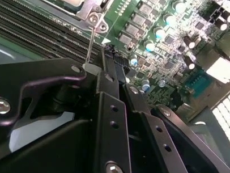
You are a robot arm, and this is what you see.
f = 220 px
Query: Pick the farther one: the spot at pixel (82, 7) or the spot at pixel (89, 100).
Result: The spot at pixel (82, 7).
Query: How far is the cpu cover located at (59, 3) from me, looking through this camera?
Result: 18.3cm.
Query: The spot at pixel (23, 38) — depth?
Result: 20.0cm.
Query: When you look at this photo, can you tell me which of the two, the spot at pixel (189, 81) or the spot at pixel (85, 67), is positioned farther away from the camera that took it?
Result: The spot at pixel (189, 81).
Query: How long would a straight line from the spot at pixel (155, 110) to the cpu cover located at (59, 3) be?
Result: 12.4cm.
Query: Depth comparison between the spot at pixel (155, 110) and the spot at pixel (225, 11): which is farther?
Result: The spot at pixel (225, 11).
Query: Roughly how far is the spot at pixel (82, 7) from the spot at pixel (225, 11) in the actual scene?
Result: 11.8cm.
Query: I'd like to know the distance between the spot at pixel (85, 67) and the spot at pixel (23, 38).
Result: 10.5cm.
